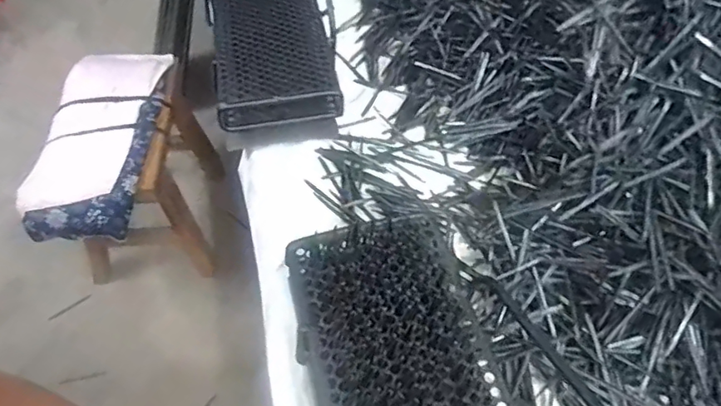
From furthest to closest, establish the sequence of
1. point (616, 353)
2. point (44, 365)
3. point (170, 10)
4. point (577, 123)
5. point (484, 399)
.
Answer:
point (170, 10), point (44, 365), point (577, 123), point (616, 353), point (484, 399)

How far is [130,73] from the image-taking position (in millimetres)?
940

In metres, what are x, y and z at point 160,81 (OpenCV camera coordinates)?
(-0.372, -0.225, 0.967)

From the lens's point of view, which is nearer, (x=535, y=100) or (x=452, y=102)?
(x=535, y=100)

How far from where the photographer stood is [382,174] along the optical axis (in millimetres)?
646

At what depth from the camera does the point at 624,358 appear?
1.695ft

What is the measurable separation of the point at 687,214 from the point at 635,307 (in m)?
0.101

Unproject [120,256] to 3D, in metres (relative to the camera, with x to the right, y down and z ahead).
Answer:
(-0.501, 0.112, 1.073)

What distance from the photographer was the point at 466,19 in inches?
29.39

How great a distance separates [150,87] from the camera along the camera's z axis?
95.0 centimetres

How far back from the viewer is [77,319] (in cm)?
102.6

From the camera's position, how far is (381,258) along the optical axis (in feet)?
1.553

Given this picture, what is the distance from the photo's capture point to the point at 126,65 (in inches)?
36.97

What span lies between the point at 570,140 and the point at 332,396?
37.4 cm

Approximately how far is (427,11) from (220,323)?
68.9 cm

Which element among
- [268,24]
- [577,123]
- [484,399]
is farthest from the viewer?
[268,24]

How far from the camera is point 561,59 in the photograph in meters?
0.623

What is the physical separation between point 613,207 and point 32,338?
3.355ft

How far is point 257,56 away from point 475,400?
46.1cm

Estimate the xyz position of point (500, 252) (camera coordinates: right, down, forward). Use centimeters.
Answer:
(14.4, 5.2, 56.7)

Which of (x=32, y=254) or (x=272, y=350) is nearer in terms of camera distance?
(x=272, y=350)

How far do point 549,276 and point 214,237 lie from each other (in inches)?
30.75

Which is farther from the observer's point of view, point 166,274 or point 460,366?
point 166,274
